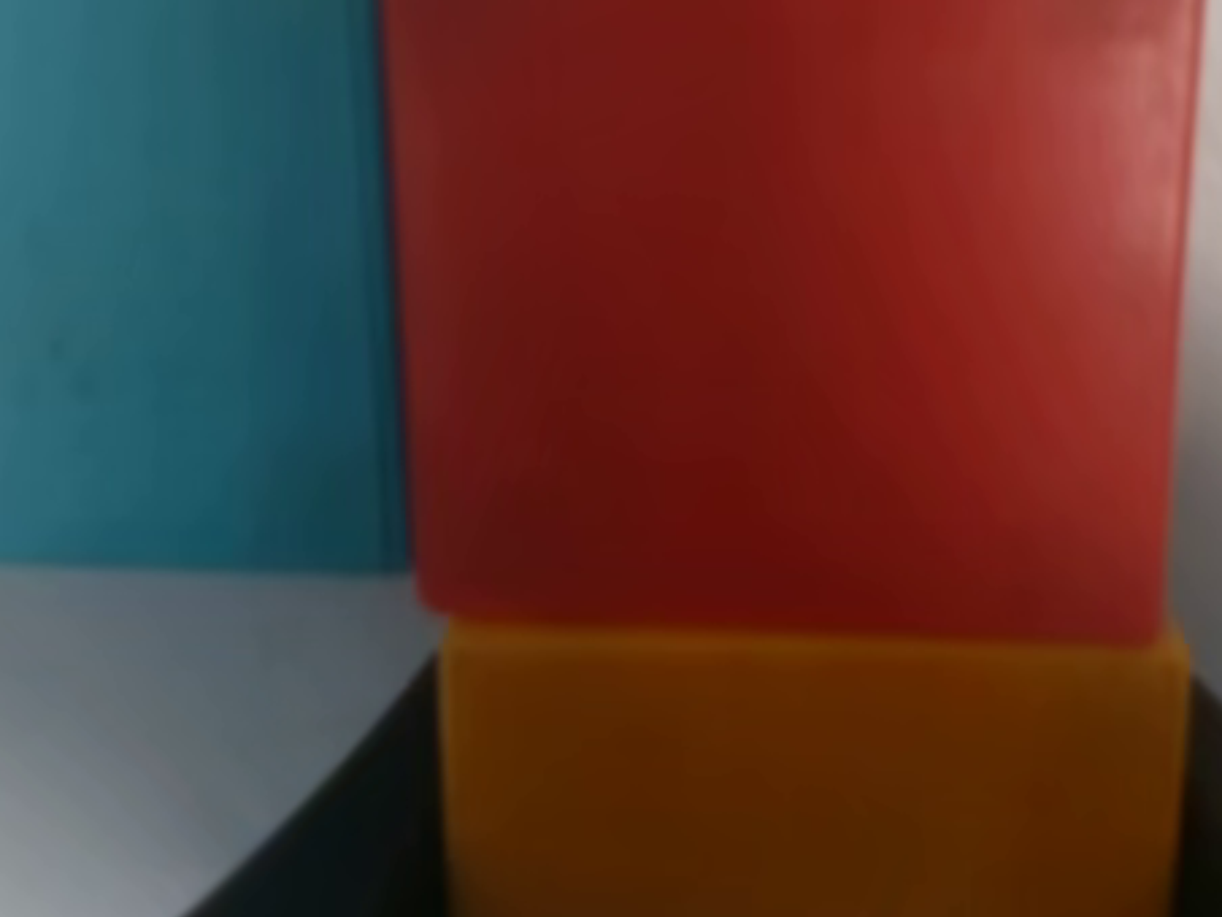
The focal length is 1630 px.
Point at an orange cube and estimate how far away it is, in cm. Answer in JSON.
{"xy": [807, 788], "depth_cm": 9.2}
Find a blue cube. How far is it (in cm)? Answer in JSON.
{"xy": [133, 190], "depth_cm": 9.5}
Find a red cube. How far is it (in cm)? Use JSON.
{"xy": [793, 228], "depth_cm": 8.7}
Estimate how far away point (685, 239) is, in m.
0.09
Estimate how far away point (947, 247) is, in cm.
8.7
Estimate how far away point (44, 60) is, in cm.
9.4
